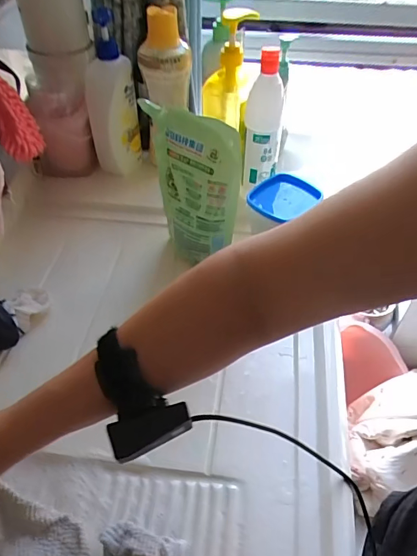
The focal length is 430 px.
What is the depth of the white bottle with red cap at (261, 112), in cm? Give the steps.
Edge pixels: (267, 47), (258, 184)
Real span: about 21.5 cm
Span in the image = sqrt((267 - 258)^2 + (184 - 47)^2) = 137 px
Distance = focal length * real span / span in the image = 430 * 21.5 / 137 = 67.5 cm
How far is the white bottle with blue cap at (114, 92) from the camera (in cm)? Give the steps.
Edge pixels: (98, 8), (121, 176)
Real span: about 28.2 cm
Span in the image = sqrt((121 - 98)^2 + (176 - 8)^2) = 170 px
Distance = focal length * real span / span in the image = 430 * 28.2 / 170 = 71.3 cm
